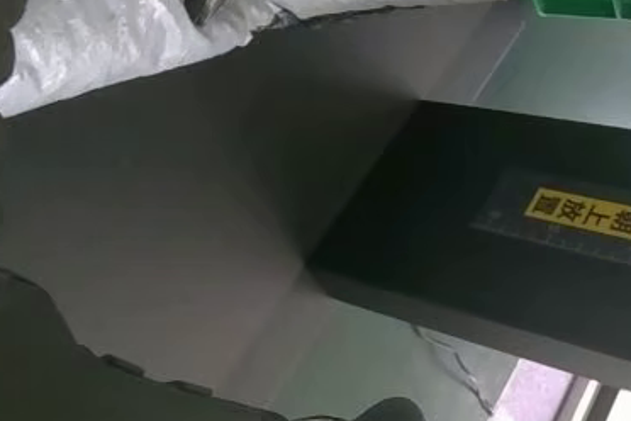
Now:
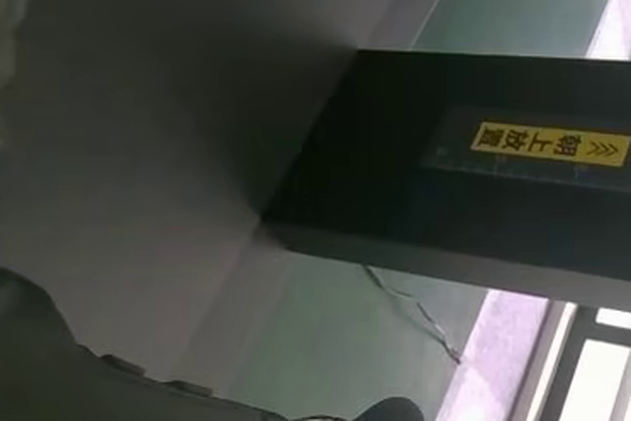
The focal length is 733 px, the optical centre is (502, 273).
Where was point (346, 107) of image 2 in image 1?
[403, 158]
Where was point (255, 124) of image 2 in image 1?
[310, 170]
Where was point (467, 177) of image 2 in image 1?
[518, 244]
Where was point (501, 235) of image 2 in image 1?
[547, 309]
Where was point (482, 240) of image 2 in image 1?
[528, 312]
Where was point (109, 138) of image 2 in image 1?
[163, 178]
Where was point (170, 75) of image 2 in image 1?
[231, 118]
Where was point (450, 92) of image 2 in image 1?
[509, 153]
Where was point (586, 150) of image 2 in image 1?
out of view
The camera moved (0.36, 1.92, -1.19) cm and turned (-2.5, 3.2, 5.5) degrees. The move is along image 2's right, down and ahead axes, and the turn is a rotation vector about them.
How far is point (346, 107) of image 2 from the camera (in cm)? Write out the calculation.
In image 1: (403, 158)
Lens distortion: small
With the camera's turn undone = (403, 158) rotated by (2.5, -3.2, -5.5) degrees = (348, 136)
Parallax in y = 136 - 107 = 29 px
Pixels from centre = 136 - 273 = -137 px
Depth = (focal length * move down - pixels from centre * move ahead) / parallax = (733 * 1.92 - (-137) * (-1.19)) / 29 = (1407.36 - 163.03) / 29 = 1244.33 / 29 = 42.9 cm
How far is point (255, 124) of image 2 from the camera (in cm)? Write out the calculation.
In image 1: (310, 170)
Lens distortion: small
With the camera's turn undone = (310, 170) rotated by (2.5, -3.2, -5.5) degrees = (253, 157)
Parallax in y = 157 - 124 = 33 px
Pixels from centre = 157 - 273 = -116 px
Depth = (focal length * move down - pixels from centre * move ahead) / parallax = (733 * 1.92 - (-116) * (-1.19)) / 33 = (1407.36 - 138.04) / 33 = 1269.32 / 33 = 38.5 cm
